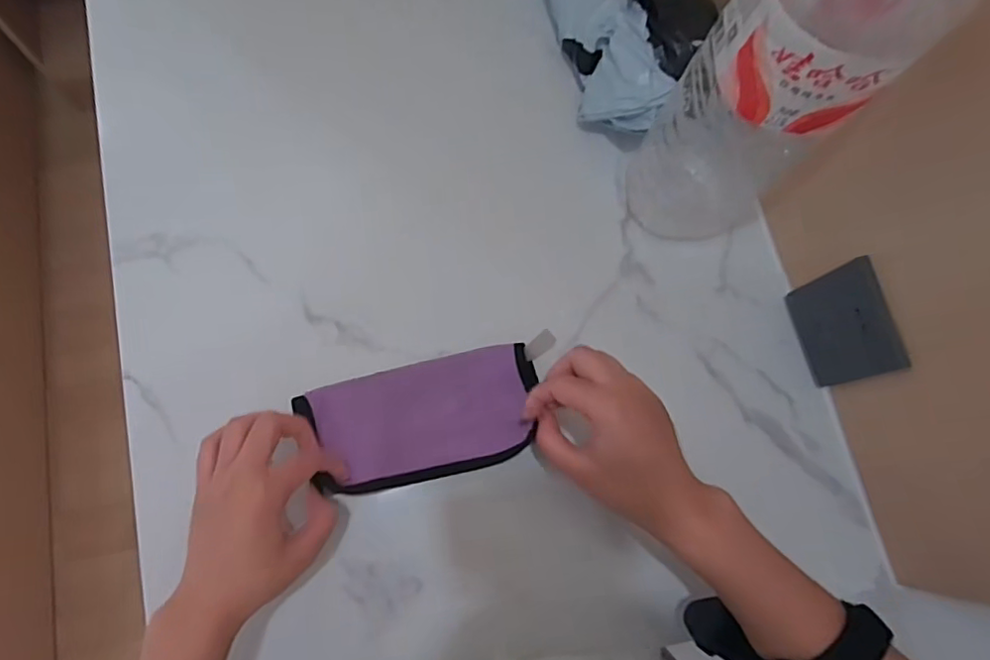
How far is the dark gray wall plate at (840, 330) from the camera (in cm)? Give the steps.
Edge pixels: (823, 274), (865, 380)
Real size ≈ 9.1 cm
Apparent size = √((865 - 823)² + (380 - 274)²) = 114 px
Focal length ≈ 570 px
Distance from the camera = focal length · real size / apparent size = 570 · 9.1 / 114 = 45.5 cm
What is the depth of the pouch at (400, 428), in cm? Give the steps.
Edge pixels: (296, 415), (531, 359)
Real size ≈ 19.6 cm
Apparent size = √((531 - 296)² + (415 - 359)²) = 242 px
Distance from the camera = focal length · real size / apparent size = 570 · 19.6 / 242 = 46.2 cm
